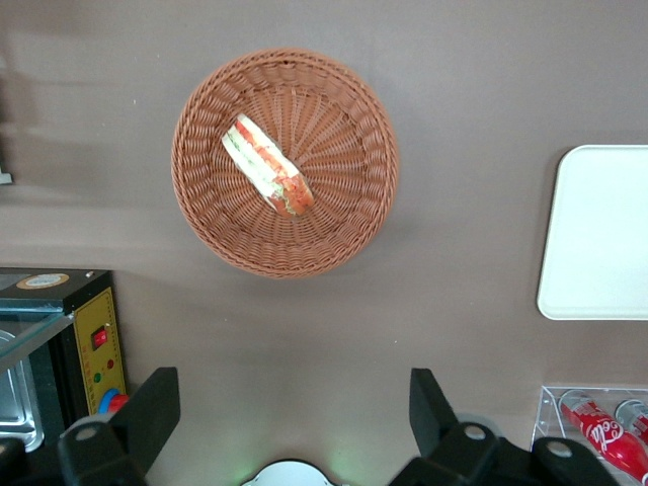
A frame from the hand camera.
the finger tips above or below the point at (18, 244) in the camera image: below
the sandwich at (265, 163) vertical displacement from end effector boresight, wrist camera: up: 10.0 centimeters
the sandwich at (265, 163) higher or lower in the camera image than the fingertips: higher
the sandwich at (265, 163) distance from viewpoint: 45.7 centimeters
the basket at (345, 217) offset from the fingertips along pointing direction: 40.7 centimeters
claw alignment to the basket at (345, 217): right: 4.2 centimeters, up: 3.0 centimeters
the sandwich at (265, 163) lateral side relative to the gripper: left
